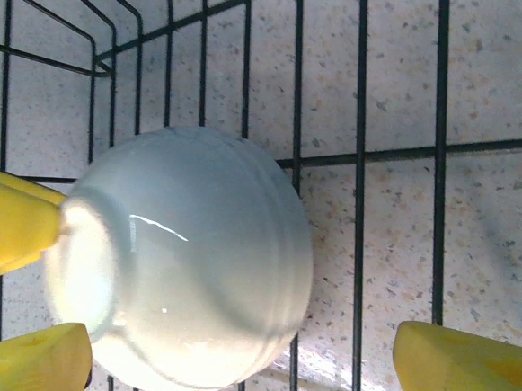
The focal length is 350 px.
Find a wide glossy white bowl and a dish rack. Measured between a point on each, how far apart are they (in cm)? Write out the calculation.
Wide glossy white bowl: pixel (179, 258), depth ≈ 10.2 cm
Dish rack: pixel (103, 66), depth ≈ 26.2 cm
Offset in the image plane ≈ 14.7 cm
Depth offset = 26.2 - 10.2 = 16.0 cm
Distance = √(offset in the image plane² + depth offset²) = √(14.7² + 16.0²) = 21.7 cm
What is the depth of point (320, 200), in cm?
16.1
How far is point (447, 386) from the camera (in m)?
0.071
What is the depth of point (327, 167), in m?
0.159
